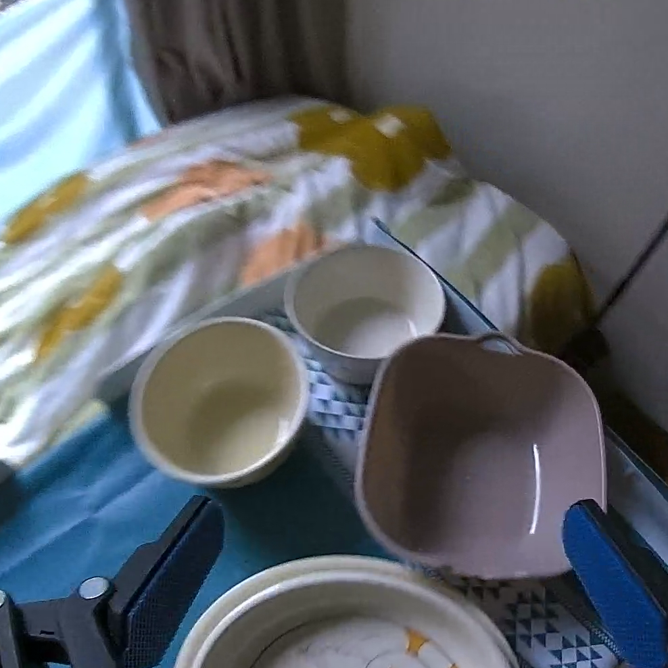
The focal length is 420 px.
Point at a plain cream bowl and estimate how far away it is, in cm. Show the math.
Position in the image: (359, 301)
Opposite edges: (309, 343), (420, 260)
Apparent size = √((420 - 309)² + (343 - 260)²) = 139 px
Real size ≈ 10.6 cm
Distance from the camera = focal length · real size / apparent size = 420 · 10.6 / 139 = 32.0 cm
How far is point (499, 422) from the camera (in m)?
0.298
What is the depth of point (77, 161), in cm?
87.3
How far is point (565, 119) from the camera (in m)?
0.699
